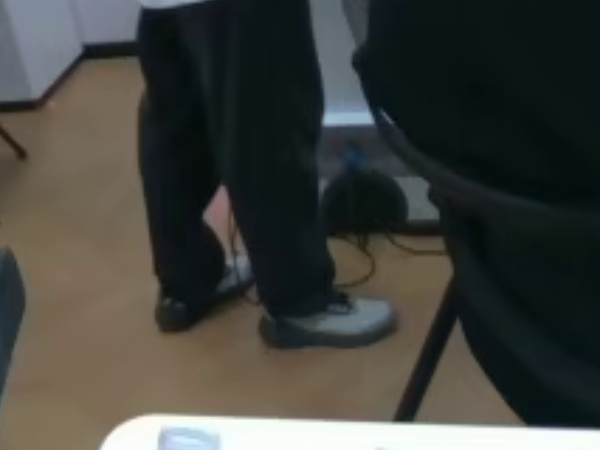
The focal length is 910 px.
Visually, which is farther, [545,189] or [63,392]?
[63,392]

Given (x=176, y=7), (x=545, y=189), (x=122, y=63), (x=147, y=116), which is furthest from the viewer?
(x=122, y=63)

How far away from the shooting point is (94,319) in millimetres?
2003

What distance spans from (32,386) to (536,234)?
1341mm

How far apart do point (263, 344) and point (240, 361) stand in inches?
2.62

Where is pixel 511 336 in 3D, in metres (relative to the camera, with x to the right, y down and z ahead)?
(0.229, 0.121, 0.977)

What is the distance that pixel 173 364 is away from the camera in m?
1.827

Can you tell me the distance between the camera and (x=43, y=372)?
1.855 metres

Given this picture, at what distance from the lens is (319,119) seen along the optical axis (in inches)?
65.00

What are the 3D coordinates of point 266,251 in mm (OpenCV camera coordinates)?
(-63, 53, 1713)

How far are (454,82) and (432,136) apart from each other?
0.060m

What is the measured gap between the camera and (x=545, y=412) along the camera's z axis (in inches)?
39.09

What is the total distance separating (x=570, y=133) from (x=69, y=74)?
2932mm

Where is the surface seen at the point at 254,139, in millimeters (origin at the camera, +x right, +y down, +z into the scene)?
(-78, -145, 1600)

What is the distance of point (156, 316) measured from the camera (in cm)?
192.3

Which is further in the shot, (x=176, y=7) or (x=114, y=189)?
(x=114, y=189)

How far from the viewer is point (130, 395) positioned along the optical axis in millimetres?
1760

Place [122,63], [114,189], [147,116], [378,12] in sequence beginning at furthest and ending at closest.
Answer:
1. [122,63]
2. [114,189]
3. [147,116]
4. [378,12]

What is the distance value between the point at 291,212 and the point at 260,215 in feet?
0.186

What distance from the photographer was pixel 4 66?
10.112 feet

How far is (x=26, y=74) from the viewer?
3.104 m

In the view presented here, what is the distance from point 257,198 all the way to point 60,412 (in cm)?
57.1
